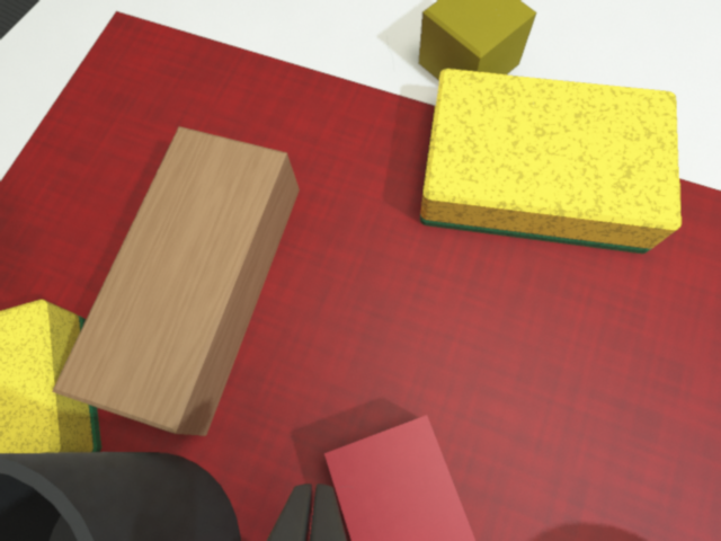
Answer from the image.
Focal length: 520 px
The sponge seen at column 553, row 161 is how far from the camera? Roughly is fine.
around 222 mm
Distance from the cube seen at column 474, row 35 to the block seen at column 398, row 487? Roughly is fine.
around 196 mm
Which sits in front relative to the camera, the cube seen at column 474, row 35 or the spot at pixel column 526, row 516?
the spot at pixel column 526, row 516
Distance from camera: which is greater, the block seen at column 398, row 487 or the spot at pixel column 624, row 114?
the spot at pixel column 624, row 114
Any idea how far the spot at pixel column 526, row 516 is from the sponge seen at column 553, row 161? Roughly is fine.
around 146 mm
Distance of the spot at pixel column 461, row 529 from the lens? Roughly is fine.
around 181 mm
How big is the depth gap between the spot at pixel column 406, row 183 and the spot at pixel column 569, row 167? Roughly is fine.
around 36 mm
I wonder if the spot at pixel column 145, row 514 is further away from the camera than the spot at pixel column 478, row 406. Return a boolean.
false
